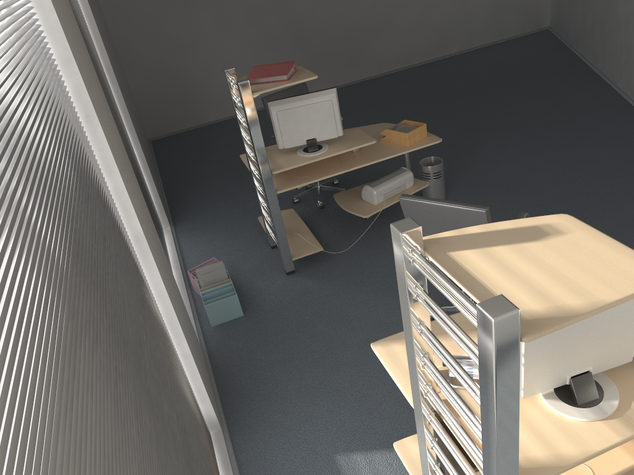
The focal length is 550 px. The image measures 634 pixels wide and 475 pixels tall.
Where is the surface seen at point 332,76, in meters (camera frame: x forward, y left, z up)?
(8.58, -0.25, 2.52)

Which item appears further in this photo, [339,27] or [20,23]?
[339,27]

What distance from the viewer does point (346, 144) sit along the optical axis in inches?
164

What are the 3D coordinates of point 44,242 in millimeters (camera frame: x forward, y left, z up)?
(1058, 524, -10)

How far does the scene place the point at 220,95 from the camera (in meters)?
8.13

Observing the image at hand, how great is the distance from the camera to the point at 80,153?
184cm

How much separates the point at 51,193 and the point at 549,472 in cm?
158

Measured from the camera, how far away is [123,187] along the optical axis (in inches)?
91.3

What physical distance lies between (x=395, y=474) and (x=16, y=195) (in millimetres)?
2320

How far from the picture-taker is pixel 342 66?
337 inches

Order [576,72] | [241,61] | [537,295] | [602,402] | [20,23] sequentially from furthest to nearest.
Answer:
[241,61] > [576,72] > [602,402] > [20,23] > [537,295]

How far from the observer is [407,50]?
8.80m

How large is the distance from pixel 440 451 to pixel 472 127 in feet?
16.1

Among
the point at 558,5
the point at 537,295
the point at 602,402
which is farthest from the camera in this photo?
the point at 558,5

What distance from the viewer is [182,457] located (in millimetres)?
1814

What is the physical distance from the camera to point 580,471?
1790 mm

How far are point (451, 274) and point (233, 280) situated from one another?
309 cm

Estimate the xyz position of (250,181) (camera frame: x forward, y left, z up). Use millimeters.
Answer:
(6138, 744, 626)

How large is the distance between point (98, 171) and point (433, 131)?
4.93 meters

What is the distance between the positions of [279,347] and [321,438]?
32.5 inches

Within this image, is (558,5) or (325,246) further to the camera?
(558,5)

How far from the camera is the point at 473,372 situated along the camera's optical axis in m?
1.89

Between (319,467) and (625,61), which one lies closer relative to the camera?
(319,467)
